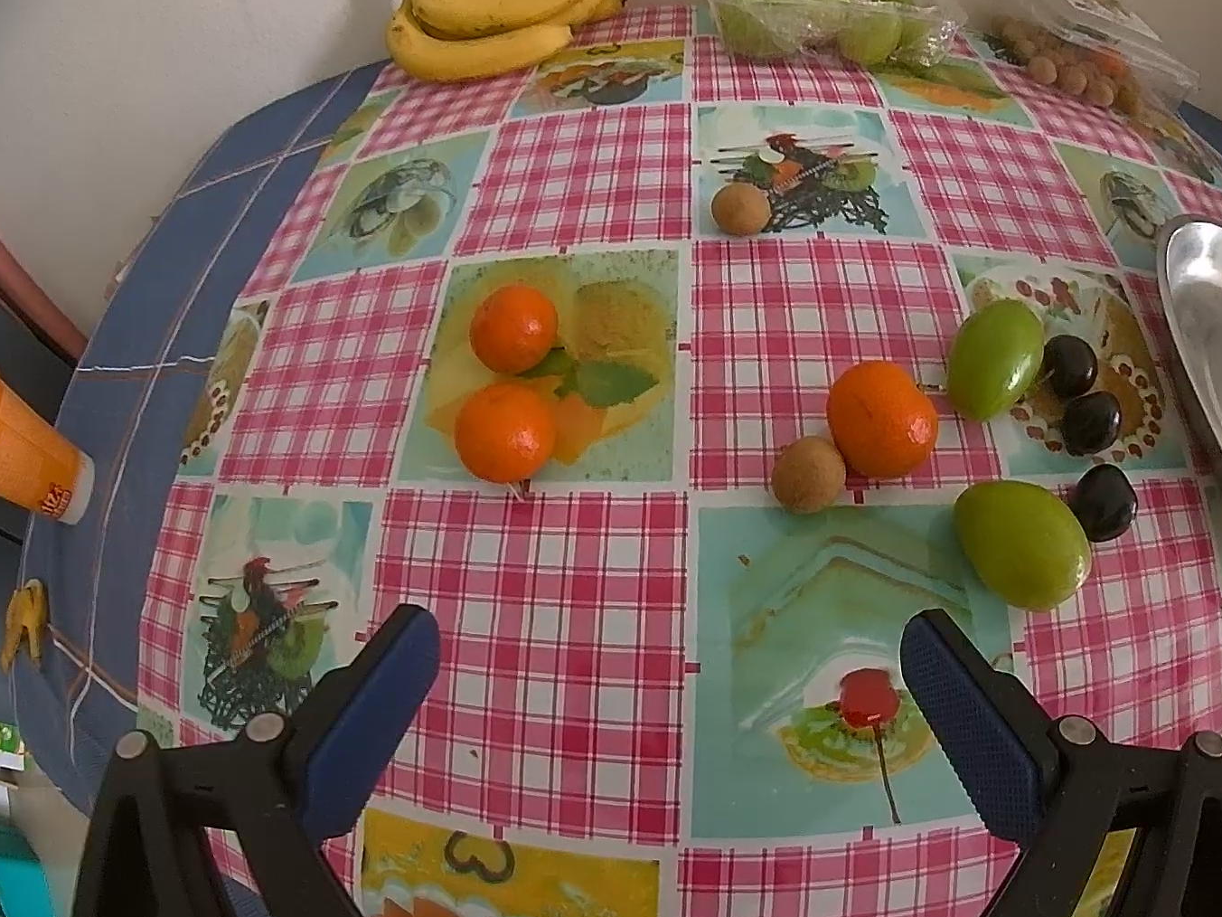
Question: Which object would measure longer with a ruler, the small brown fruit seen at [809, 477] or the green mango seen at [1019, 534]? Answer in JSON.
Answer: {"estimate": "green mango"}

Question: To place the green mango at the small brown fruit seen at [809, 477], which direction across the image would it travel, left or right? Answer in JSON.
Answer: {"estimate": "left"}

